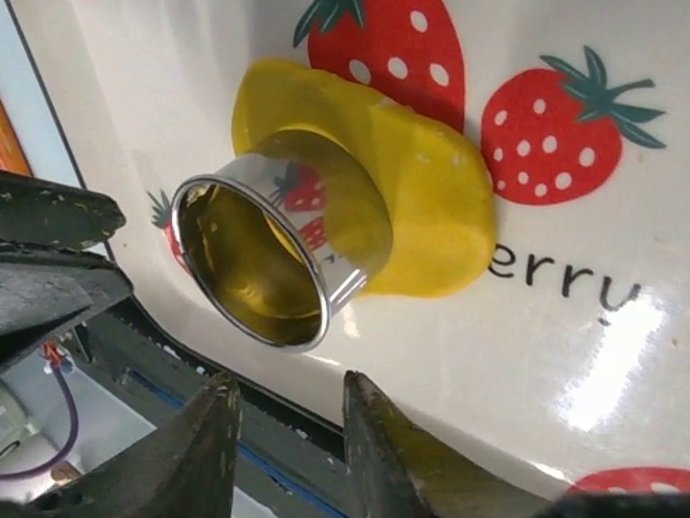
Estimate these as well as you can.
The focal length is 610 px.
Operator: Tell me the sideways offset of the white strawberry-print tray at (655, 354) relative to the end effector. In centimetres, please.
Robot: Right by 9.3 centimetres.
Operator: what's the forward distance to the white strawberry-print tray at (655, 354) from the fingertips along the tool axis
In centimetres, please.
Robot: Approx. 0.7 centimetres.
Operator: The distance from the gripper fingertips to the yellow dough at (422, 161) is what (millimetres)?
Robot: Approx. 67 millimetres.
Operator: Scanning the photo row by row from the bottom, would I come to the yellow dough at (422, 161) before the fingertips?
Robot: No.
